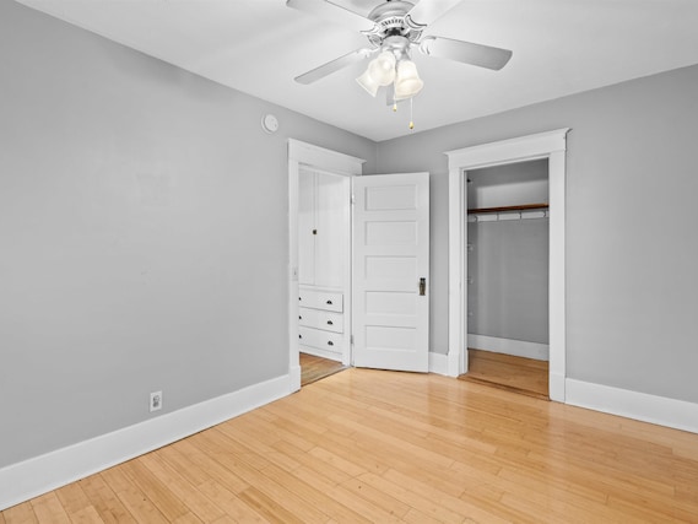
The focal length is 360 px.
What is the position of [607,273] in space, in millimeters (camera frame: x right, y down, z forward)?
(2102, 89, 2862)

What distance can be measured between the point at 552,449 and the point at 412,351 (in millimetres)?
1691

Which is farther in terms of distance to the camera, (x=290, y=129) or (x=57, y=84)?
(x=290, y=129)

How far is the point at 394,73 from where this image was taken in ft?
5.79

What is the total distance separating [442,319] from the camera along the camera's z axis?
3.82m

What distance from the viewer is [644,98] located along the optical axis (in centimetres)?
269

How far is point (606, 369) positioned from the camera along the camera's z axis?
287 centimetres

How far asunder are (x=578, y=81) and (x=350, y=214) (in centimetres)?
238

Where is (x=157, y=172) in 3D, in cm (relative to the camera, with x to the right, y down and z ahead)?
(-130, -61, 248)

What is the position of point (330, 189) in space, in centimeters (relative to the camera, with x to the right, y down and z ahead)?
(-22, -87, 430)

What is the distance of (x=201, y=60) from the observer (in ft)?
8.17

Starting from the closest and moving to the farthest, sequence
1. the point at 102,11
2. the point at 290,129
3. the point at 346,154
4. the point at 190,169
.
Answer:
the point at 102,11, the point at 190,169, the point at 290,129, the point at 346,154

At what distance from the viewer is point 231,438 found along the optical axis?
254 cm

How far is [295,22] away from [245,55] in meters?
0.53

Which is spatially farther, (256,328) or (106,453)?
(256,328)

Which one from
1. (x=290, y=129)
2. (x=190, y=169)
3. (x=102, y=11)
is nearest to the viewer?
(x=102, y=11)

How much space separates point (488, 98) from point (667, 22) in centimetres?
123

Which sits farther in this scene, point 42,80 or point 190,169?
point 190,169

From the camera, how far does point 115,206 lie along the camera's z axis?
2282 millimetres

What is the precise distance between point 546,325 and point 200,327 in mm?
3810

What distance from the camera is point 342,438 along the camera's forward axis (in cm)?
250

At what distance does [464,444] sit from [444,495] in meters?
0.56

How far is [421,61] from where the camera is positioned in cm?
247
